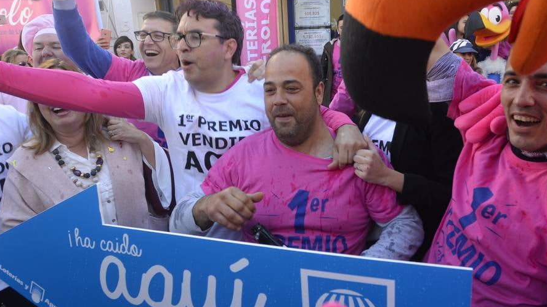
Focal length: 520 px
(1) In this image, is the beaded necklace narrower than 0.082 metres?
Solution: No.
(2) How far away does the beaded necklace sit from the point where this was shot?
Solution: From the viewpoint of this photo, the beaded necklace is 1.49 metres away.
